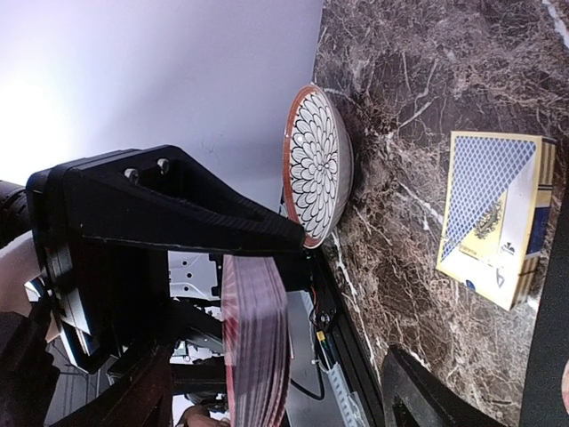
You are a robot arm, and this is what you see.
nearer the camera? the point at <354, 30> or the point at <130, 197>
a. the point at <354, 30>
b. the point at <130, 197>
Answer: b
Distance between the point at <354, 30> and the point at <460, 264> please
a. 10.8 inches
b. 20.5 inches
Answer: a
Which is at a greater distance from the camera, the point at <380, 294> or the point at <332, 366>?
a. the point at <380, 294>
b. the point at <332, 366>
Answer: b
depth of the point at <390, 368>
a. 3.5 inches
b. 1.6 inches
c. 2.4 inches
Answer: a
